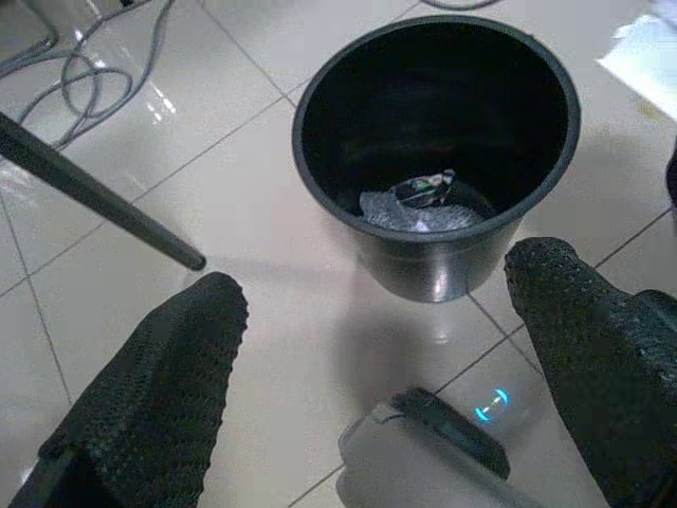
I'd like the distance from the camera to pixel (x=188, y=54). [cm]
85.6cm
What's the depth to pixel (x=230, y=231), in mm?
680mm
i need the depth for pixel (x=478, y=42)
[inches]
16.5in
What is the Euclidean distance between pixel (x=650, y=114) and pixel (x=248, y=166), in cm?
61.2cm
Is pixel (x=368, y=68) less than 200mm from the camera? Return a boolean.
false
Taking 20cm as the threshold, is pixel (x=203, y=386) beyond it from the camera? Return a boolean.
false
